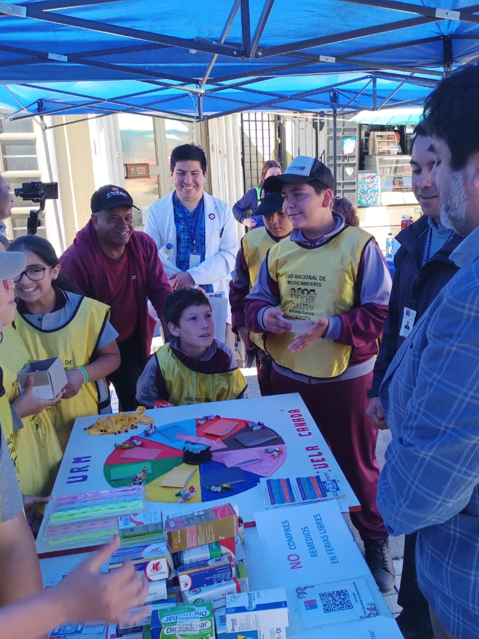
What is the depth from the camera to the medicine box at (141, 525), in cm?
146.8
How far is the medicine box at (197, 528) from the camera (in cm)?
132.5
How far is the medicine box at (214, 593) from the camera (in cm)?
120.2
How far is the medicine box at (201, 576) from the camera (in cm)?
124.0
